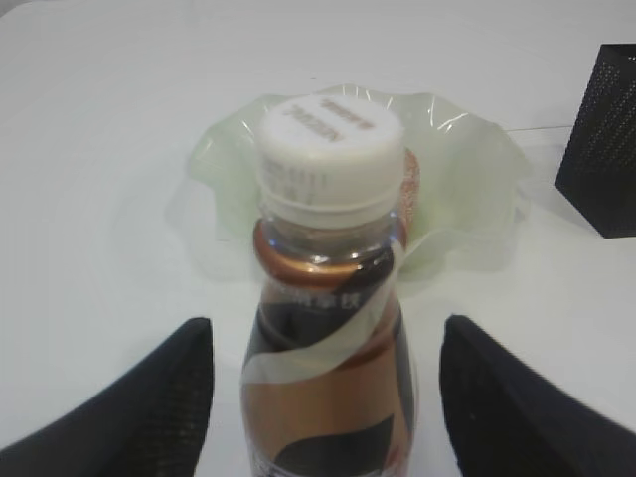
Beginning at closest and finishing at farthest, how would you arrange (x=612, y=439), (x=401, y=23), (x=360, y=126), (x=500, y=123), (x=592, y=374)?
(x=612, y=439), (x=360, y=126), (x=592, y=374), (x=500, y=123), (x=401, y=23)

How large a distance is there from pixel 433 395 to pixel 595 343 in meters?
0.099

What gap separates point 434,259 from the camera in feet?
1.038

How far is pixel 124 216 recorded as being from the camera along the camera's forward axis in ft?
1.186

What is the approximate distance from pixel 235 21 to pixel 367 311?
753 mm

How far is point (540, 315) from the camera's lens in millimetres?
283

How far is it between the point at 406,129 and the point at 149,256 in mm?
220

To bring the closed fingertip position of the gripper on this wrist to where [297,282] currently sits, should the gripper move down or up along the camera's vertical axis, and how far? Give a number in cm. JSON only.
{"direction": "up", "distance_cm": 1.8}

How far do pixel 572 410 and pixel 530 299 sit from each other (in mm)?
232

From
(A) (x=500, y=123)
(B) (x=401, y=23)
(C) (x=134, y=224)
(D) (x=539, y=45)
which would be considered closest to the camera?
(C) (x=134, y=224)

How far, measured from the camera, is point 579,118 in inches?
14.03

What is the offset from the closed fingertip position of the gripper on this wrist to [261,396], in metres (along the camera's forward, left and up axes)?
(0.017, 0.018, -0.017)

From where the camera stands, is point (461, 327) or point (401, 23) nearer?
point (461, 327)

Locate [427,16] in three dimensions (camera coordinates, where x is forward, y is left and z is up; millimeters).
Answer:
(795, -176, 333)

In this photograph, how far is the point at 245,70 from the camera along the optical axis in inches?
23.76

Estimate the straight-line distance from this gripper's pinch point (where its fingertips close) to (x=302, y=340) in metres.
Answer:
0.007

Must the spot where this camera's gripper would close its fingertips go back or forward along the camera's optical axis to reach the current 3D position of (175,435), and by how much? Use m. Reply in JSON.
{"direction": "back", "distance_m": 0.028}

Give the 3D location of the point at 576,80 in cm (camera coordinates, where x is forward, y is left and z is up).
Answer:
(56.9, -29.7, 16.3)

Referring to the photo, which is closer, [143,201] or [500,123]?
[143,201]

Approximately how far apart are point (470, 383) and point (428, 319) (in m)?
0.185

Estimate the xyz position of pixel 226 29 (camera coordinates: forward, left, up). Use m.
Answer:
(0.740, 0.139, 0.290)

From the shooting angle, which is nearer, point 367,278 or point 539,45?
point 367,278

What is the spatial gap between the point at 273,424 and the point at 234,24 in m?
0.734

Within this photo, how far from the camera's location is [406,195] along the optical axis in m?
0.289

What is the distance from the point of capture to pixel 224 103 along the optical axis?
1.718ft

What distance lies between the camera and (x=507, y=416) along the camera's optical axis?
8.3 centimetres

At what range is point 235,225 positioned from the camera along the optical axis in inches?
10.71
